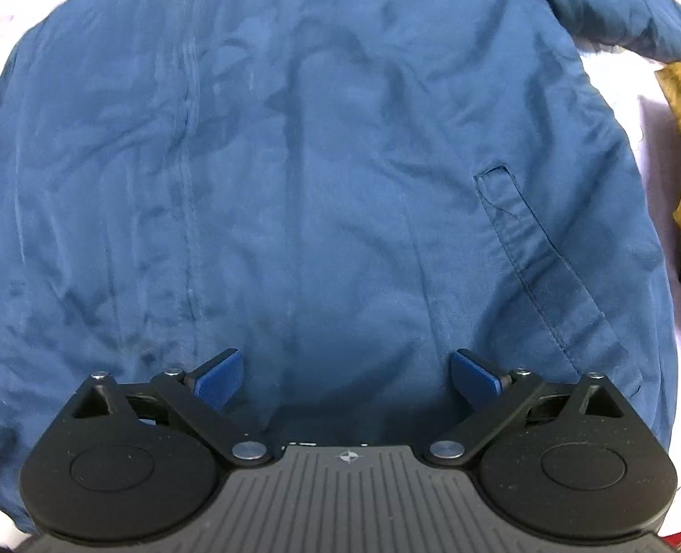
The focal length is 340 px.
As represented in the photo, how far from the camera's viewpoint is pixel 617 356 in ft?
0.367

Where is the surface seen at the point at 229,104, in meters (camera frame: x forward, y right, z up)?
(0.157, -0.060, 0.093)

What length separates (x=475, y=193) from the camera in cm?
14.6

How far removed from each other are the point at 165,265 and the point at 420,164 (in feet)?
0.448

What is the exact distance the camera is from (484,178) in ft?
0.479

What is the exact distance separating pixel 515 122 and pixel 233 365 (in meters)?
0.177

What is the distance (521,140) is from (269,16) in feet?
0.533

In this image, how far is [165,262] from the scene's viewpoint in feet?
0.516

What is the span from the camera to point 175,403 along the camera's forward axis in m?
0.072

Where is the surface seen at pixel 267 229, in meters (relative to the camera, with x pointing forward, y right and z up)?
(0.148, -0.033, 0.021)

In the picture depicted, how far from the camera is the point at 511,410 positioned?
0.067 m

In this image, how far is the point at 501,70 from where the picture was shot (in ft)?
0.483

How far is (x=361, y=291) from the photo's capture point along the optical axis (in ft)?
0.477

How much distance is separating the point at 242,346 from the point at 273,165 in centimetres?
8.6

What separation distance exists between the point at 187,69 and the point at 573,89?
0.230 metres

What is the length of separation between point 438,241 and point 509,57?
126 millimetres

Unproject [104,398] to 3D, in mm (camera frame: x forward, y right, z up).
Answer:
(70, -65, -33)

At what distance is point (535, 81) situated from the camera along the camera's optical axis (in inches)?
5.62
